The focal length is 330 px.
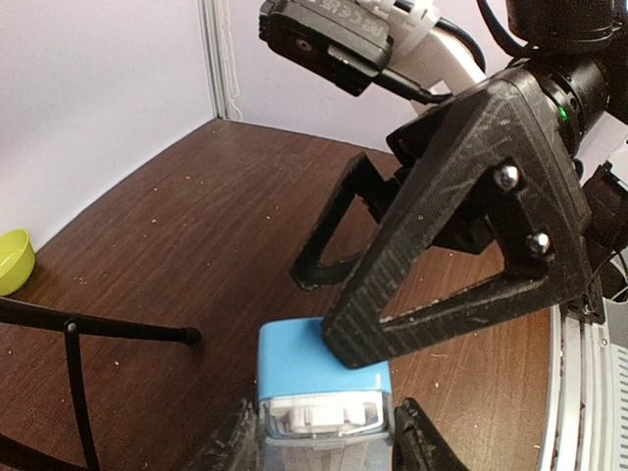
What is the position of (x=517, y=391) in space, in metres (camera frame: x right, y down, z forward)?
(0.191, 0.142, 0.264)

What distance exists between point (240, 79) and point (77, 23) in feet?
1.30

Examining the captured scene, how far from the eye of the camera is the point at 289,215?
447 millimetres

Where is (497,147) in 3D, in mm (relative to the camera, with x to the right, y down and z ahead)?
(42, -23, 69)

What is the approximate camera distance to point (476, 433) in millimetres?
239

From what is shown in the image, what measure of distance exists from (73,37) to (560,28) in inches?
24.21

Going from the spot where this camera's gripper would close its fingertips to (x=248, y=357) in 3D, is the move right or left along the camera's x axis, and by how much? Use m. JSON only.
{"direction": "left", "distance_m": 0.072}

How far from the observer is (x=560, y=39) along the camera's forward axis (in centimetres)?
9.6

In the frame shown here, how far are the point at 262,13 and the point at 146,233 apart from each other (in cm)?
39.6

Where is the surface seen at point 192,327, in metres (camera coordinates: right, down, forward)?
(-0.135, 0.085, 0.320)

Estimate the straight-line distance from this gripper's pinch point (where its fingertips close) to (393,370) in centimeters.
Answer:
21.7

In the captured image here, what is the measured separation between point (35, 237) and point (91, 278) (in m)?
0.18

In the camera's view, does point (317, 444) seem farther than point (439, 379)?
No

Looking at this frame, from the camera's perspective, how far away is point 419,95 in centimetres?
12.1

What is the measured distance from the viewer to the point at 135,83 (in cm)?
50.3

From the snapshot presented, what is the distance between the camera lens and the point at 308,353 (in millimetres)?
89

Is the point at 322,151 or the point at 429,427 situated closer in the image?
the point at 429,427

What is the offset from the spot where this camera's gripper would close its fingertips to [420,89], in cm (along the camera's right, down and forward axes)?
(3.9, -11.6, 2.7)

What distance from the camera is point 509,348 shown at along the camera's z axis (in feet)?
0.98

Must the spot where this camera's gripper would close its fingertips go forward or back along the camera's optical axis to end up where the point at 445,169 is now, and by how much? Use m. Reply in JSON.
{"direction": "back", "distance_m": 0.022}

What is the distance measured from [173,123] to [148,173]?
0.15 meters

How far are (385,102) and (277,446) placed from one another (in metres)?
0.61

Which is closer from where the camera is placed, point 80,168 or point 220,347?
point 220,347

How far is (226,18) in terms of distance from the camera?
1.910ft

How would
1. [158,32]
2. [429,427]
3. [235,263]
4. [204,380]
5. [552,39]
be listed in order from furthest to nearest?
[158,32] > [235,263] > [204,380] > [552,39] > [429,427]

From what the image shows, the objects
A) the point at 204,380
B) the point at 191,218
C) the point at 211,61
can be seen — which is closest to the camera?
the point at 204,380

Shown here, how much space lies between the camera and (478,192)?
0.08 m
